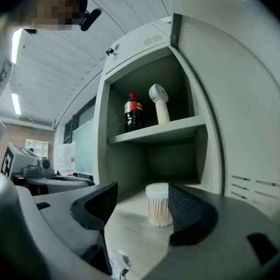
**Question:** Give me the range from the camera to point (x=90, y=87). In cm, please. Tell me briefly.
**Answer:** The depth is 157.3cm.

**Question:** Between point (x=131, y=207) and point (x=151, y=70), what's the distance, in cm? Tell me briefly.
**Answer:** Close to 45.5cm.

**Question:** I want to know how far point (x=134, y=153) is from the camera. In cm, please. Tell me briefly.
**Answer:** Estimated at 42.4cm.

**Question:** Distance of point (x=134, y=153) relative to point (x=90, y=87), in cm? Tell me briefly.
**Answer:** Around 205.7cm, point to point.

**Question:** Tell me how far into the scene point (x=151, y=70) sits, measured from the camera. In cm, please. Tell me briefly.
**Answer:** Roughly 25.5cm from the viewpoint.

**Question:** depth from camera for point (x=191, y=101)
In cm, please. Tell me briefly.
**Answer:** 25.0cm, roughly.

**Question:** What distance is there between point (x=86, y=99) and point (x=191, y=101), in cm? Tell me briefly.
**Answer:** Approximately 252.5cm.

